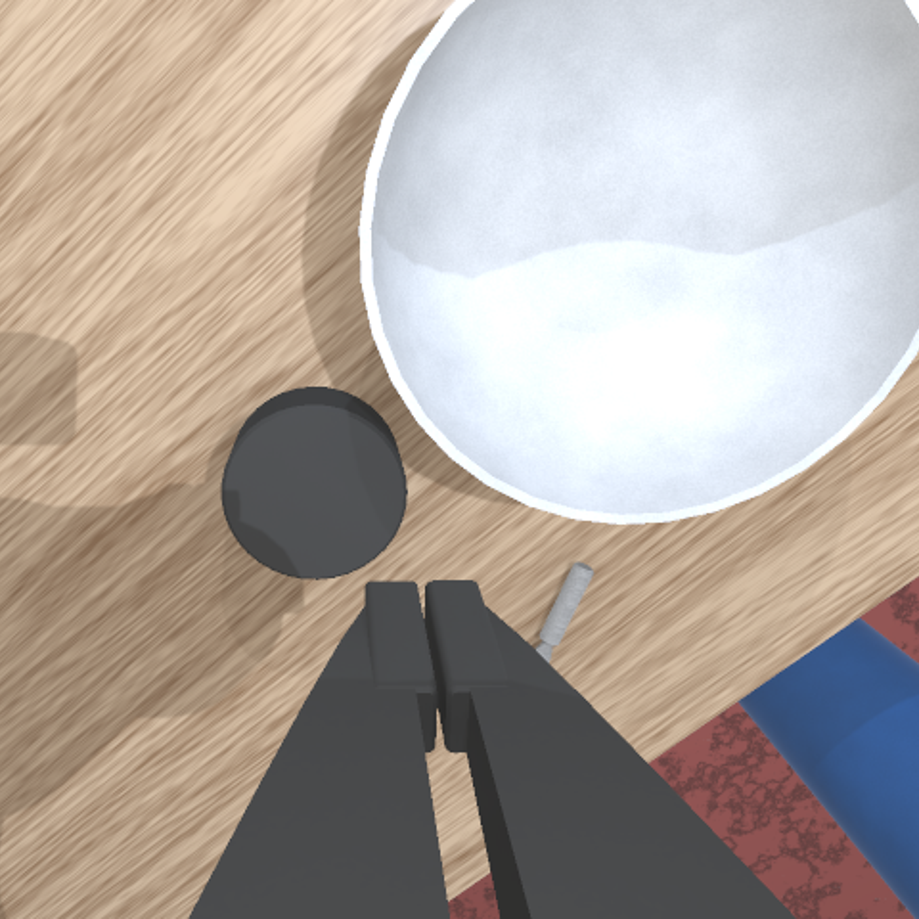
<question>Between the cylinder located at (314, 483) and the drill bit located at (563, 607), which lies closer to the gripper fingers?</question>
<answer>cylinder</answer>
<question>What is the Euclidean distance from the gripper fingertips to the bowl located at (659, 240)? I need it in cm. Digits only.</question>
<answer>19.4</answer>
<question>how far is pixel (194, 896) off the gripper centerline, left or right? I need it in cm.</question>
<answer>left by 7.4</answer>
<question>Before grasping pixel (249, 753), does the gripper need to go left? (yes/no)</question>
<answer>Yes.</answer>
